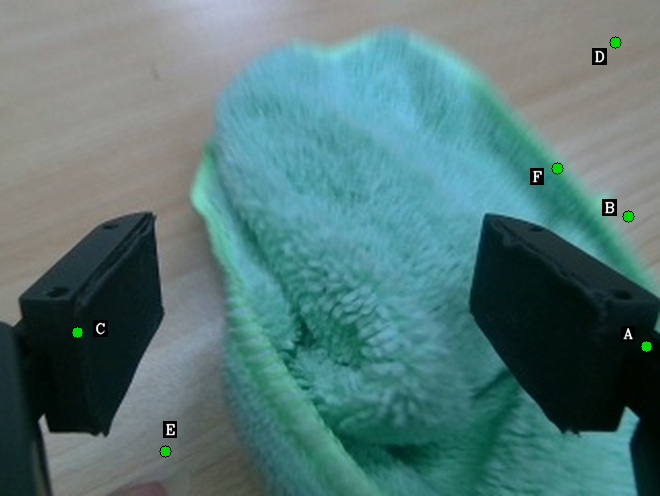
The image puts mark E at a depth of 0.12 m.
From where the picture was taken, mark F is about 0.17 m away.
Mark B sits 0.17 m from the camera.
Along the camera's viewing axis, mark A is 0.07 m out.
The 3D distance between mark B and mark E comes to 0.17 m.
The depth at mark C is 0.07 m.
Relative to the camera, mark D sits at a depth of 0.21 m.
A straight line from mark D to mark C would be 0.25 m long.
